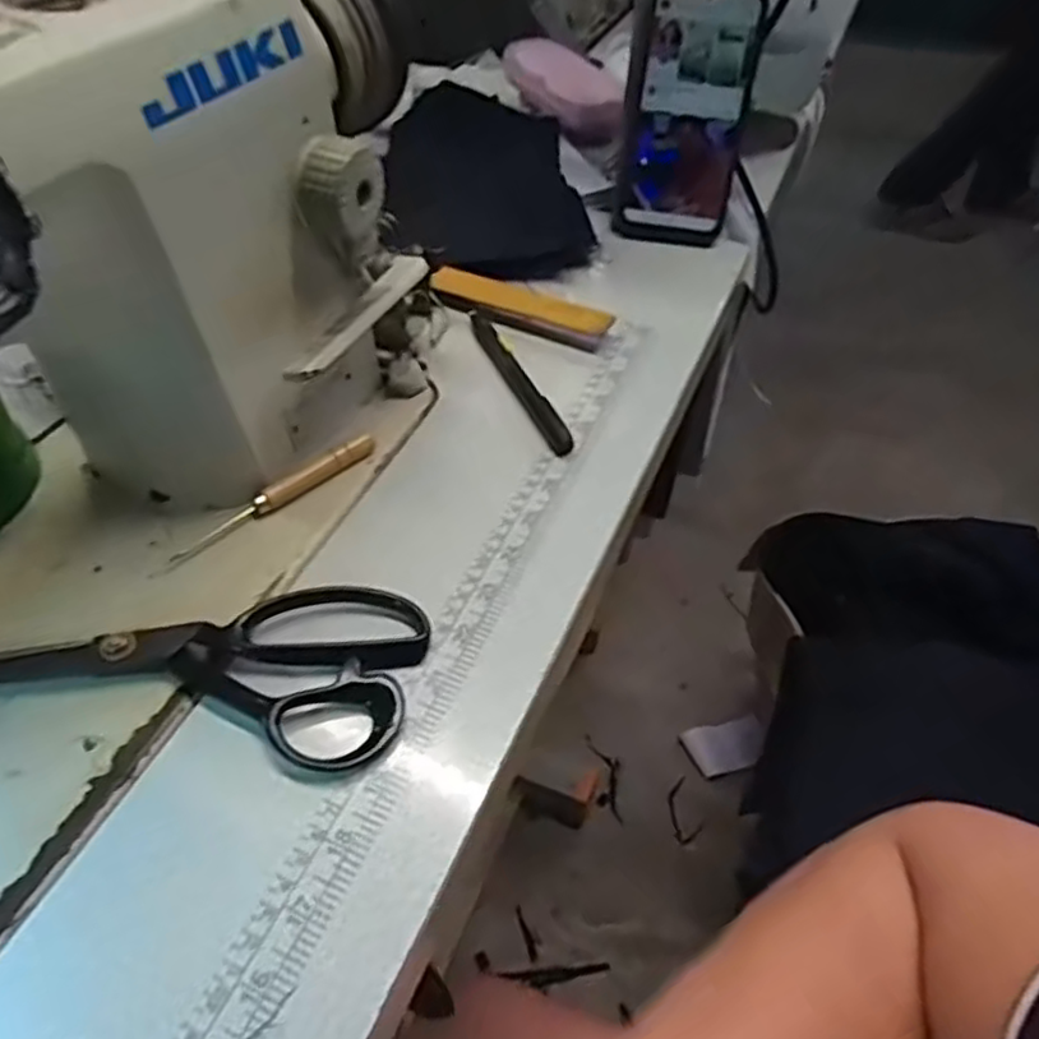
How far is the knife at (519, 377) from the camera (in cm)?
47.6
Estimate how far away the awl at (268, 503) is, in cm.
40.2
